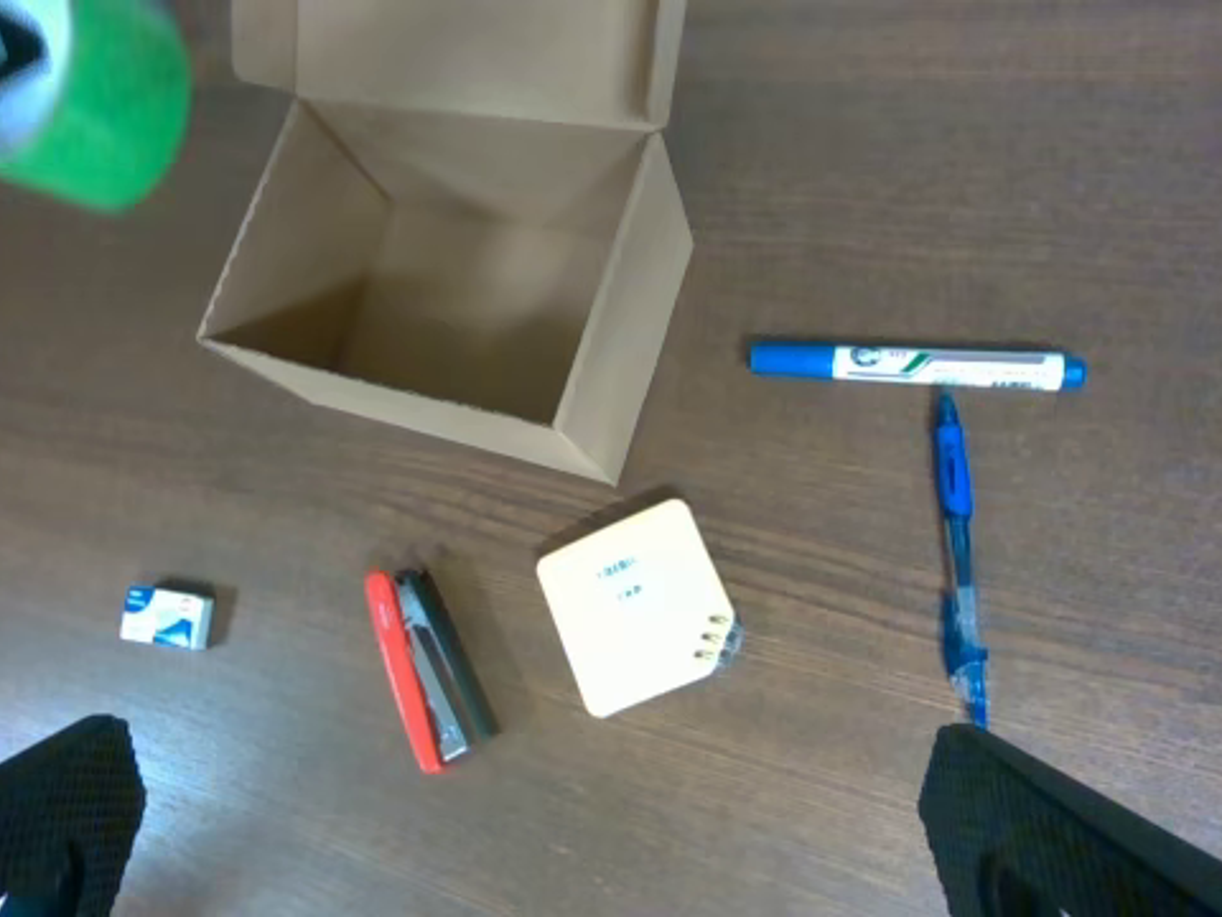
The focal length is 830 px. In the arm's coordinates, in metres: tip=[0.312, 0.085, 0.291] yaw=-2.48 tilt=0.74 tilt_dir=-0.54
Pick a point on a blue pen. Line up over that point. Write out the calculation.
Blue pen: at (963, 648)
Where the gripper would land: (743, 694)
Error right in the picture ≈ 0.092 m
Error up in the picture ≈ 0.020 m
Picture right, in the arm's axes = (cos(yaw), sin(yaw)) = (cos(-2.48), sin(-2.48)) = (-0.789, -0.614)
Picture up, in the arm's axes = (-sin(yaw), cos(yaw)) = (0.614, -0.789)
Move = error right × picture right + error up × picture up = 0.092 × (-0.789, -0.614) + 0.020 × (0.614, -0.789) = (-0.060, -0.072) m
New position = tip + move = (0.312, 0.085) + (-0.060, -0.072) = (0.252, 0.013) m
Length of the move = √((-0.060)² + (-0.072)²) = 0.094 m
Lined up already (within 0.02 m)? 0.094 ≥ 0.02, so no
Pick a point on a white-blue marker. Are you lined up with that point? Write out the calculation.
White-blue marker: at (1042, 370)
Where the gripper would land: (743, 694)
Error right in the picture ≈ 0.133 m
Error up in the picture ≈ 0.136 m
Picture right, in the arm's axes = (cos(yaw), sin(yaw)) = (cos(-2.48), sin(-2.48)) = (-0.789, -0.614)
Picture up, in the arm's axes = (-sin(yaw), cos(yaw)) = (0.614, -0.789)
Move = error right × picture right + error up × picture up = 0.133 × (-0.789, -0.614) + 0.136 × (0.614, -0.789) = (-0.021, -0.189) m
New position = tip + move = (0.312, 0.085) + (-0.021, -0.189) = (0.291, -0.104) m
Length of the move = √((-0.021)² + (-0.189)²) = 0.190 m
Lined up (within 0.02 m)? 0.190 ≥ 0.02, so no
